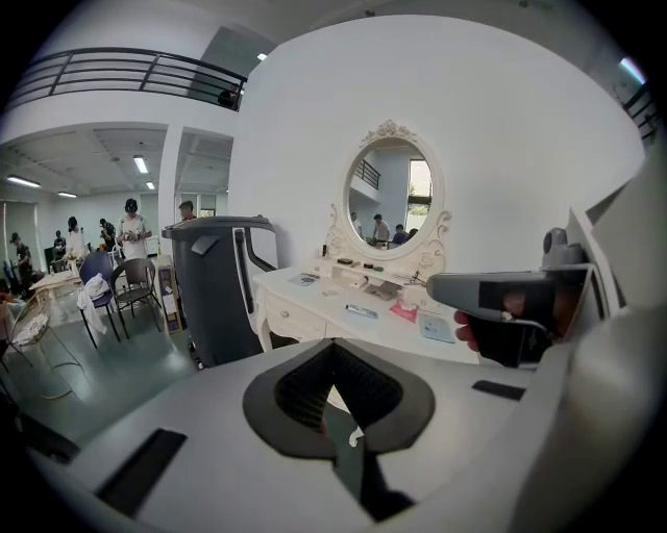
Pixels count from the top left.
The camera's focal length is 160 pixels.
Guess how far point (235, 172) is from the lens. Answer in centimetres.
Estimated at 172.1 centimetres.

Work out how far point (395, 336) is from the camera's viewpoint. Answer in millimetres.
That's 419 millimetres.

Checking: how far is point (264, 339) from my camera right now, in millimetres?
Point (264, 339) sits about 861 millimetres away.

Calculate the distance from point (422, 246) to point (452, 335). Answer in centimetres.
About 38.9 centimetres apart.

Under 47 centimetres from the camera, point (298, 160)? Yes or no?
No.

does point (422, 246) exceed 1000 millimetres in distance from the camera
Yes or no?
No.

